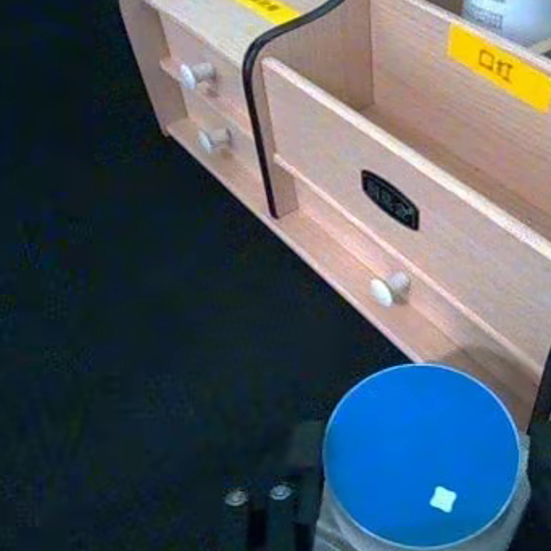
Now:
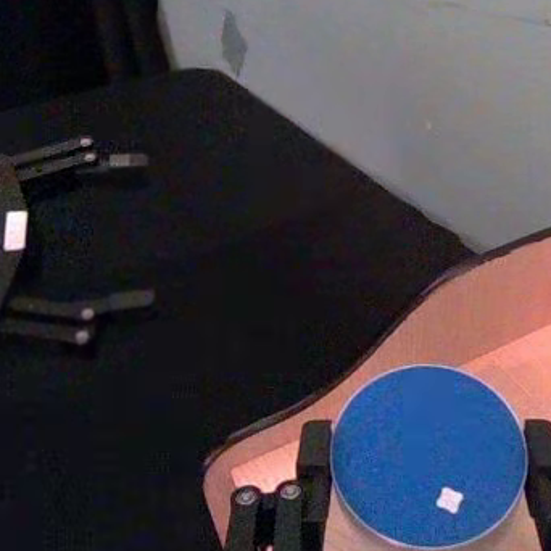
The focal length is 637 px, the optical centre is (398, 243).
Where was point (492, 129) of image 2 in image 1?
out of view
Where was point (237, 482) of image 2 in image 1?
out of view
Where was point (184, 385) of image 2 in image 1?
[92, 51]
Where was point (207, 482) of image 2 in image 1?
out of view
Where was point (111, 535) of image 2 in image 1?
[51, 129]
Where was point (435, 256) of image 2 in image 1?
out of view
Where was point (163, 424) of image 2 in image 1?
[79, 72]
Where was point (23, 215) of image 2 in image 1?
out of view
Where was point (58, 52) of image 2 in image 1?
out of view
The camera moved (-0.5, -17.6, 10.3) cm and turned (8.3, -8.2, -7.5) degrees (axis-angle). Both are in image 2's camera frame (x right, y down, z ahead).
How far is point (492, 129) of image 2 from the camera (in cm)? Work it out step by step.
Same point in image 1: out of view, so can't triangulate
Depth ≈ 42.4 cm
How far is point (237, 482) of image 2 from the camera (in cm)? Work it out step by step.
Same point in image 1: out of view, so can't triangulate
Depth ≈ 23.5 cm
